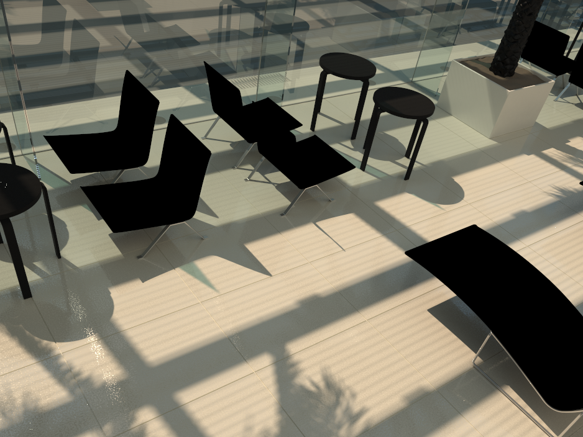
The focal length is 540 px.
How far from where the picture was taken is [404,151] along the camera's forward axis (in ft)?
22.9

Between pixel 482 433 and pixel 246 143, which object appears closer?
pixel 482 433

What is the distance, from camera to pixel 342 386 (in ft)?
12.8

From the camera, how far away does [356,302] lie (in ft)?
15.3

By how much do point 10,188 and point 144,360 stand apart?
157 cm

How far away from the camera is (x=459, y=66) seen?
25.5 ft

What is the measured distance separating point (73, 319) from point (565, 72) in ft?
27.9

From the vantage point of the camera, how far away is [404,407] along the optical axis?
382cm

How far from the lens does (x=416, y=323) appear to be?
4.56 metres

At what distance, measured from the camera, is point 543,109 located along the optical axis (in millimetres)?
8707

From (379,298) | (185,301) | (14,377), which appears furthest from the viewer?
(379,298)

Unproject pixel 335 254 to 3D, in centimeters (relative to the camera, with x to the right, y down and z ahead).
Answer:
(42, 34, 515)

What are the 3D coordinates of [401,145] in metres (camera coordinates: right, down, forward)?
(1.37, -0.89, 7.10)

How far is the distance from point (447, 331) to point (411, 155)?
116 inches

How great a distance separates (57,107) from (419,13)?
5020 mm

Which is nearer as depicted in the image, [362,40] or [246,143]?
[246,143]

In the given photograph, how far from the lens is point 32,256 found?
4.54 meters

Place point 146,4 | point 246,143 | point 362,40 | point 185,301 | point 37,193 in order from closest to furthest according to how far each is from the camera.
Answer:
point 37,193 < point 185,301 < point 146,4 < point 246,143 < point 362,40

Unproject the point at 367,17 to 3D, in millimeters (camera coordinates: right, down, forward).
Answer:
(971, -2520, 7539)

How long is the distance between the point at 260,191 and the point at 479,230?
222 cm

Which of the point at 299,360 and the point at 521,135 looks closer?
the point at 299,360

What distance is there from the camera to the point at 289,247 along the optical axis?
16.9 feet

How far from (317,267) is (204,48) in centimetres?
291
